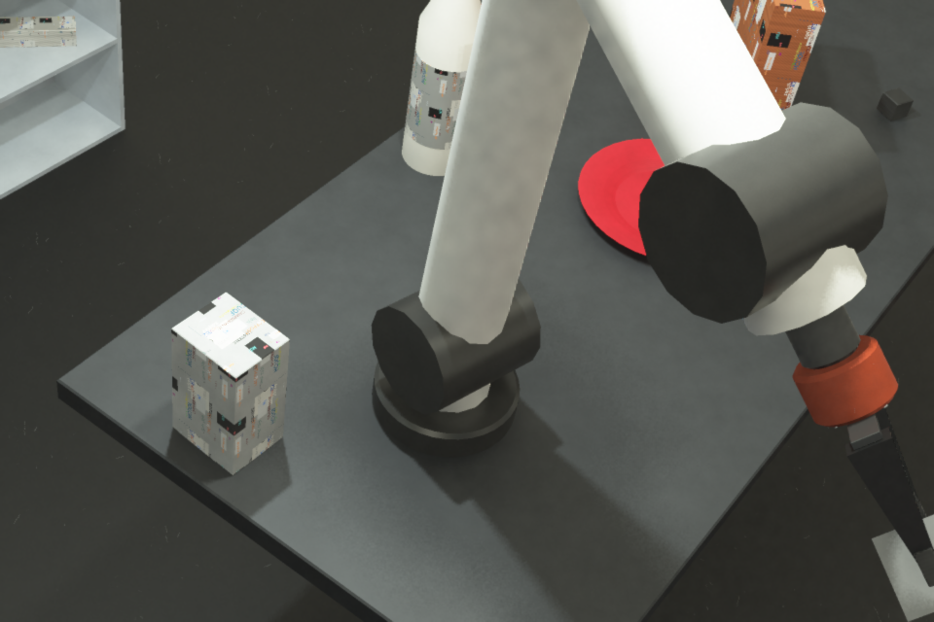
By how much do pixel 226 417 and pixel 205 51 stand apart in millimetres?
1858

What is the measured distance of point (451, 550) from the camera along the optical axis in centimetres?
135.0

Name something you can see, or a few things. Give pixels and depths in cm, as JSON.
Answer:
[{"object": "box", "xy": [229, 382], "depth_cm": 128.8}]

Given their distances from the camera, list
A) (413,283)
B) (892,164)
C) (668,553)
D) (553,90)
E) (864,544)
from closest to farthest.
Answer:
1. (553,90)
2. (668,553)
3. (413,283)
4. (892,164)
5. (864,544)

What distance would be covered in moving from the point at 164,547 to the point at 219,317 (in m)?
0.967

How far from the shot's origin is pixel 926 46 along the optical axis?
203.9cm

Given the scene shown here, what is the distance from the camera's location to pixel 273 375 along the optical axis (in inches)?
52.36

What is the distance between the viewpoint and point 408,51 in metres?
3.135

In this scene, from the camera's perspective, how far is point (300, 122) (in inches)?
115.04

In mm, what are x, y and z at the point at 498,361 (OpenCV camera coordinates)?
(29, 47, 1374)

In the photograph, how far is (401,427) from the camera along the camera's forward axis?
4.626 feet

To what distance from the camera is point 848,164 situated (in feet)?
3.079

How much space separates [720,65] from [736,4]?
0.940m

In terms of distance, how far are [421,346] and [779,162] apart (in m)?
0.498

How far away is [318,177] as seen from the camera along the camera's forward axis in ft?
9.242

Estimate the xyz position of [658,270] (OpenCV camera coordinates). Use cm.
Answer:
(12.7, -2.7, 98.0)

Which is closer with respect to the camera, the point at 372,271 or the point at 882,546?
the point at 882,546

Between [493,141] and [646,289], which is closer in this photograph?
[493,141]
